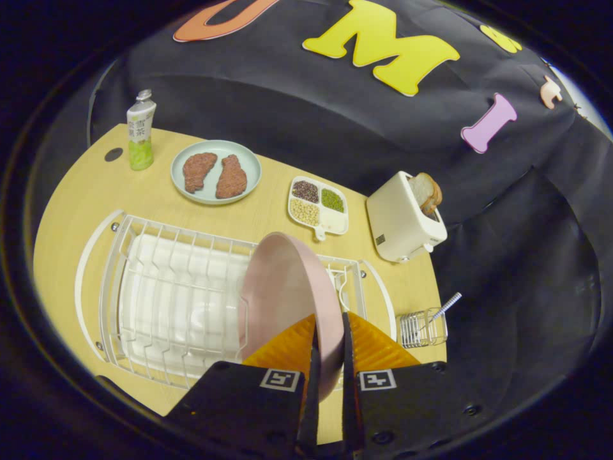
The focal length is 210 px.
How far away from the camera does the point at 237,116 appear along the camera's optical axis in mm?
467

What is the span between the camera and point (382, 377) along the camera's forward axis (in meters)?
0.056

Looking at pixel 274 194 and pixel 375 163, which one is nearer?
pixel 274 194

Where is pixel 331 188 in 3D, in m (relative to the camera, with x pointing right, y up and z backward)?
(0.069, 0.136, -0.571)

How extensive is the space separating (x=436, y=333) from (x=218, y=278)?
0.568 metres

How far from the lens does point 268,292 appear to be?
0.814 feet

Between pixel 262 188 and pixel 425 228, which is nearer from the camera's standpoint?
pixel 425 228

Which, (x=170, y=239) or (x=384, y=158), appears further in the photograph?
(x=384, y=158)

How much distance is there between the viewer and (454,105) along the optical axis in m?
0.374

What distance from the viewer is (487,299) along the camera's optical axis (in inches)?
22.80

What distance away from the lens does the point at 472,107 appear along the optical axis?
1.159ft

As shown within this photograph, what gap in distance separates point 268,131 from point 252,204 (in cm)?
27.2

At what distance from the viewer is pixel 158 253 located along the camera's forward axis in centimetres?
27.9

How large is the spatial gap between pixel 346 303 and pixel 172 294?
322 millimetres

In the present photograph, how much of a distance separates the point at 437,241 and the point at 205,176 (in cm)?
56.3

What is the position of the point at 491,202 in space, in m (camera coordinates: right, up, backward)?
(0.866, 0.161, -0.671)

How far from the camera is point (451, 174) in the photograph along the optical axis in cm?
59.9
